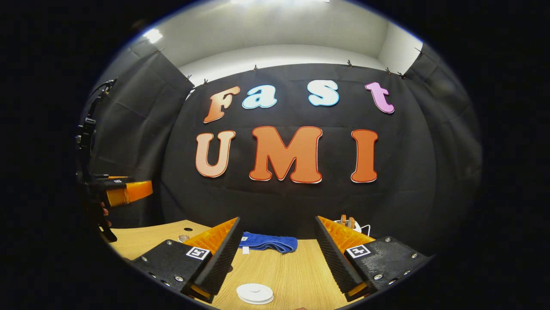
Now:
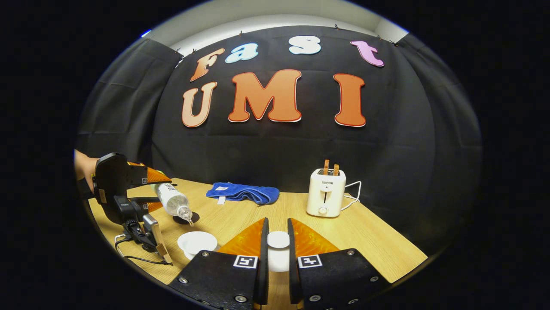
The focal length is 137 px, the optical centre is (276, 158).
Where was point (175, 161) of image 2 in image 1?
[188, 205]
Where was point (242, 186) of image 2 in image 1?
[261, 236]
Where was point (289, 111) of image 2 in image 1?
[311, 173]
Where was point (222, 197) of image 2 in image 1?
[246, 247]
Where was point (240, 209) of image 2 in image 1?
[267, 258]
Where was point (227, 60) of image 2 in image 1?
[244, 104]
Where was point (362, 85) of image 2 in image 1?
[376, 140]
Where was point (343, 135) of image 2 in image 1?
[357, 190]
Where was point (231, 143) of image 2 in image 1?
[252, 198]
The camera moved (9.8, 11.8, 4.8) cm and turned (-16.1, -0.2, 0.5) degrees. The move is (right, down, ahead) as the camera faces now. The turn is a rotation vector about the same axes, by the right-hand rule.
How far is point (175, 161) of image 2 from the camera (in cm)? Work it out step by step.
Match in image 1: (188, 205)
Lens distortion: too large to triangulate
Depth ~ 70.8 cm
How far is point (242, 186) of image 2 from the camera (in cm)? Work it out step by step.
Match in image 1: (261, 236)
Lens distortion: too large to triangulate
Depth ~ 63.0 cm
